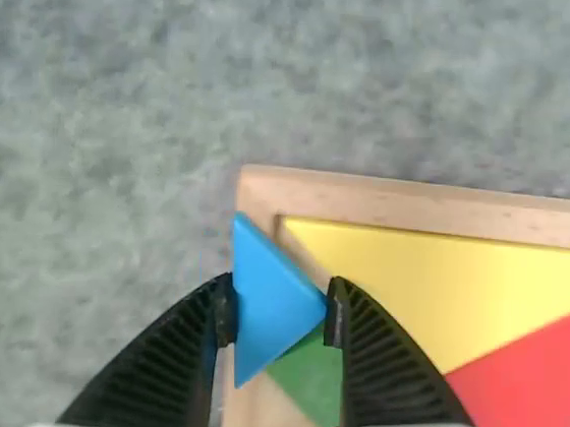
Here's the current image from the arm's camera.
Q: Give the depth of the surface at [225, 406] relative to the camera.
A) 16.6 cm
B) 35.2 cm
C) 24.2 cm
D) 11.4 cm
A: A
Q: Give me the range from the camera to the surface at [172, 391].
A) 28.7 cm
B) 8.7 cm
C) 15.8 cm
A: B
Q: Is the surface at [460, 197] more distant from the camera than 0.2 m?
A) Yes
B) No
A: B
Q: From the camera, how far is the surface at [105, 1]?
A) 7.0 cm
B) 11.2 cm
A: B
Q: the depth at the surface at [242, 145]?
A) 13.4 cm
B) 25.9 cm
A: A
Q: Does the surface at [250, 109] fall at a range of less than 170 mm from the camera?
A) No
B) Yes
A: B
